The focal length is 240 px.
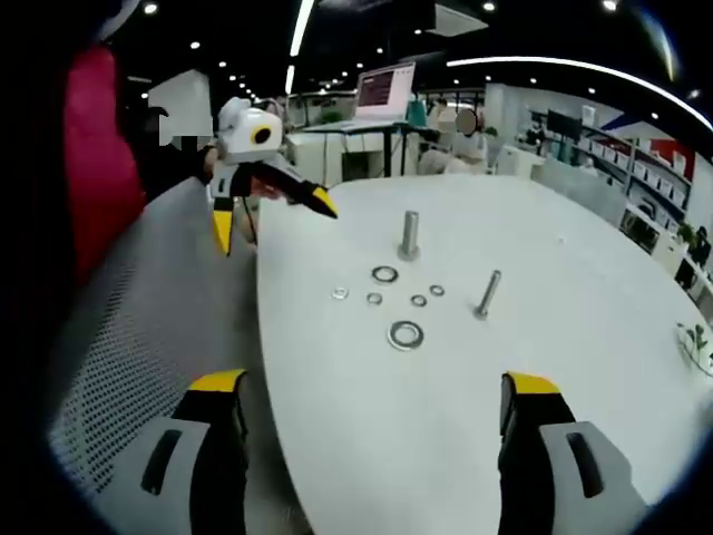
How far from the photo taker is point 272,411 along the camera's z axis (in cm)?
16.3

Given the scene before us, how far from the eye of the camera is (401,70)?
620 millimetres

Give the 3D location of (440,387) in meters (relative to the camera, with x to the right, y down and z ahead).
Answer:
(0.065, 0.098, 0.179)

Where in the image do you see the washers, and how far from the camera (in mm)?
(407, 332), 228 mm

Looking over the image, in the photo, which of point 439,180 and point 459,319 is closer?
point 459,319

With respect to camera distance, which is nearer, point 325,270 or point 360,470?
point 360,470

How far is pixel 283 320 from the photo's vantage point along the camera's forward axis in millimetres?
243

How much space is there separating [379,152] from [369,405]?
2.249 meters

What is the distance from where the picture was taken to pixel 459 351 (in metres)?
0.208

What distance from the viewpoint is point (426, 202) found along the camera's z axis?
1.701 ft

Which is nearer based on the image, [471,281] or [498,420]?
[498,420]

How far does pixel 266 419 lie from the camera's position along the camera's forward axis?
0.535 ft

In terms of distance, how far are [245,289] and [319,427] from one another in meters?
0.218

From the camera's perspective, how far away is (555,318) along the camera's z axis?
22.8 cm

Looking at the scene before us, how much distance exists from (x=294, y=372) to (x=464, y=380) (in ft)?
0.497

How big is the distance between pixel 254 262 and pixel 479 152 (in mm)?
2234

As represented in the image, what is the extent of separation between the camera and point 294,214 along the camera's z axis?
470 millimetres

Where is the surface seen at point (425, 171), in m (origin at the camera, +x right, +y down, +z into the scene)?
(0.626, -1.061, 2.247)
